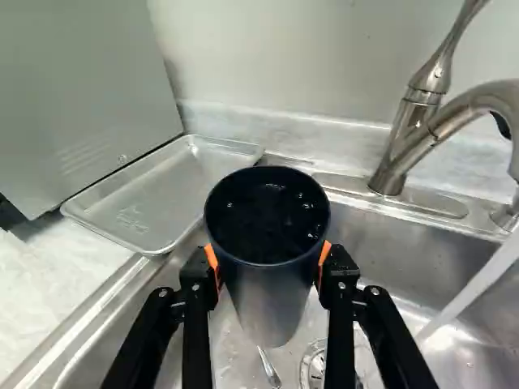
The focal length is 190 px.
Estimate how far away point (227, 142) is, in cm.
48.7
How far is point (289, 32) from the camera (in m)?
0.349
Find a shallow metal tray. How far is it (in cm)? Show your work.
Position in the image: (147, 206)
Endpoints: (102, 234), (259, 145)
Apparent size = sqrt((259 - 102)^2 + (234 - 145)^2) = 180 px
Actual size: about 33.5 cm
Depth = focal length * actual size / apparent size = 190 * 33.5 / 180 = 35.4 cm
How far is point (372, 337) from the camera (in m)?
0.111
